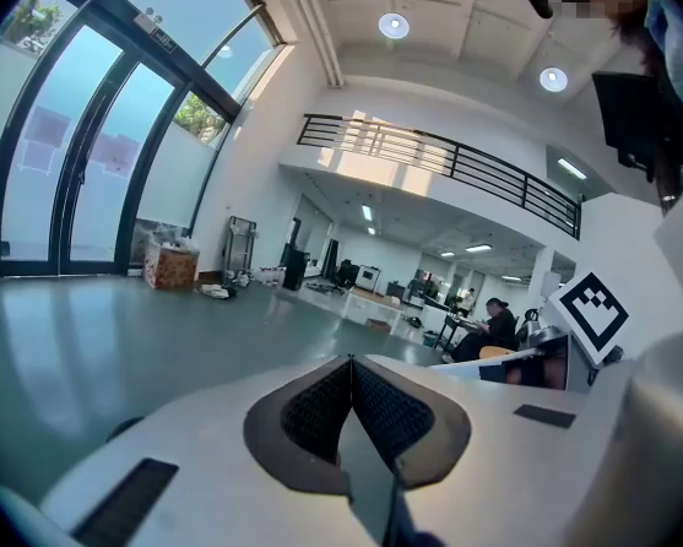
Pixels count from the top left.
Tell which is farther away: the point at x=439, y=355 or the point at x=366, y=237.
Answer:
The point at x=366, y=237.
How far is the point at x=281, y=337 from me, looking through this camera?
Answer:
About 189 centimetres.
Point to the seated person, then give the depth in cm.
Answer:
x=493, y=323, 193 centimetres
